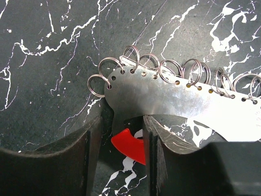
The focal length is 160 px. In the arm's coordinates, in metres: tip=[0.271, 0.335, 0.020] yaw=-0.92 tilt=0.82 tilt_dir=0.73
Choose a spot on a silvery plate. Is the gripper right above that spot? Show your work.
Silvery plate: at (163, 96)
Where the gripper would land: (122, 117)
Gap right in the picture ≈ 0.037 m
Gap up in the picture ≈ 0.019 m
Picture right, in the arm's axes = (cos(yaw), sin(yaw)) = (cos(-0.92), sin(-0.92)) = (0.606, -0.796)
Picture up, in the arm's axes = (-sin(yaw), cos(yaw)) = (0.796, 0.606)
Move = gap right * picture right + gap up * picture up = 0.037 * (0.606, -0.796) + 0.019 * (0.796, 0.606) = (0.038, -0.018) m
Goal = tip + move = (0.271, 0.335) + (0.038, -0.018) = (0.309, 0.317) m
Distance to move = sqrt(0.038^2 + (-0.018)^2) = 0.042 m
Lined up (within 0.02 m)? 0.042 >= 0.02, so no
